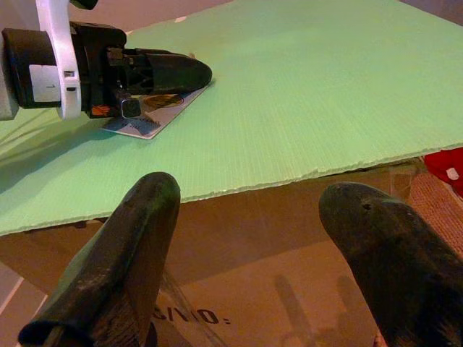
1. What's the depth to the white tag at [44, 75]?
Roughly 182 mm.
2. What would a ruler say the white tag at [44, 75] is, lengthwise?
Roughly 22 mm.
